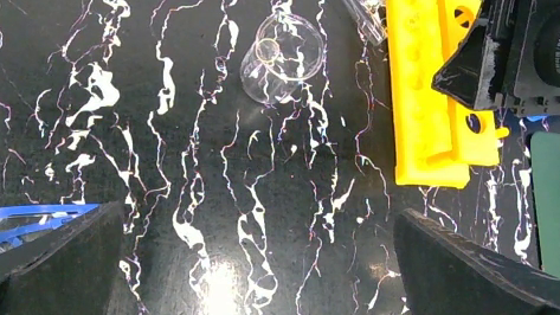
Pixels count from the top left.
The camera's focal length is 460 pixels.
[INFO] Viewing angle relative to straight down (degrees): 23
